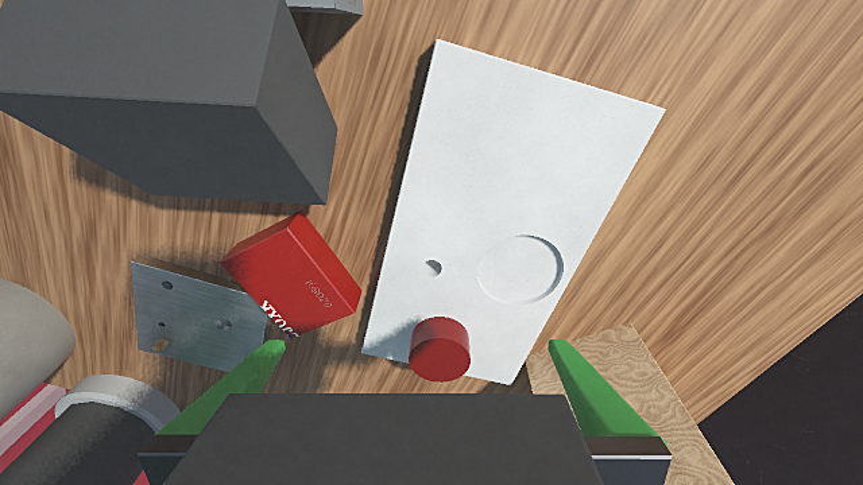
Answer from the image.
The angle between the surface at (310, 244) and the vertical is 1 deg.
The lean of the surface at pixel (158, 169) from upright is 46 deg.
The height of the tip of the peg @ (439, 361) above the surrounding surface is 19 mm.
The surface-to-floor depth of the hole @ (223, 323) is 4 mm.
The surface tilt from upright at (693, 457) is 0 deg.
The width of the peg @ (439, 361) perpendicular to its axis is 39 mm.
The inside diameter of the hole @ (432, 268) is 12 mm.
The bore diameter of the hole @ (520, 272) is 50 mm.
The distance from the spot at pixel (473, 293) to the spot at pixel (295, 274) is 106 mm.
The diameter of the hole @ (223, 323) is 11 mm.
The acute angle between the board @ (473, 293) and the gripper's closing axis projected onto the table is 74 deg.
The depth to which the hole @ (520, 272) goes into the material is 4 mm.
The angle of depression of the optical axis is 60 deg.
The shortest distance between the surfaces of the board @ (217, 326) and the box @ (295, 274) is 5 mm.
